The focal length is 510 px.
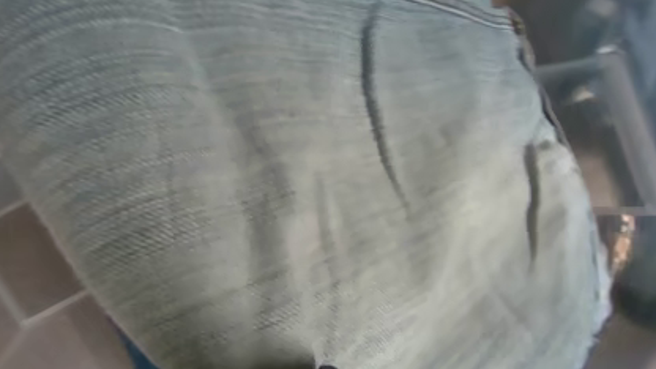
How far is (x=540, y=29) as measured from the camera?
364mm

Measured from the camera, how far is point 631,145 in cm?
35.8

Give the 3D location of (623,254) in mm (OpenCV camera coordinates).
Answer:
(203, 49, 372)

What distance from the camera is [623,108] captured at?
13.85 inches

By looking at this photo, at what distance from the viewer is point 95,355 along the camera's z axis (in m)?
0.316

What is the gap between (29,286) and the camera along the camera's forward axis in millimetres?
304

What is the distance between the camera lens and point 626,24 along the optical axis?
33.2 cm

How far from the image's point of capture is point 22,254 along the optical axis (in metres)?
0.302

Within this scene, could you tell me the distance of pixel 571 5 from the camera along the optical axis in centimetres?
35.5

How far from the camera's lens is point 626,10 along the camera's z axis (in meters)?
0.333
